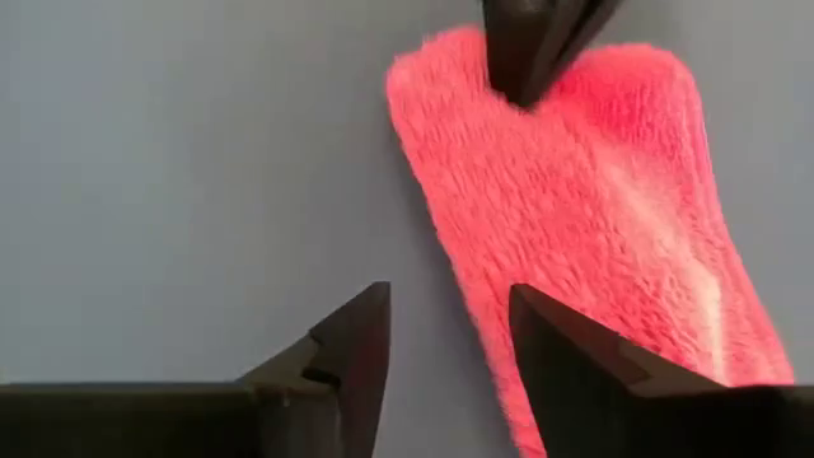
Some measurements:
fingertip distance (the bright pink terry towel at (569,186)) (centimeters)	6.5
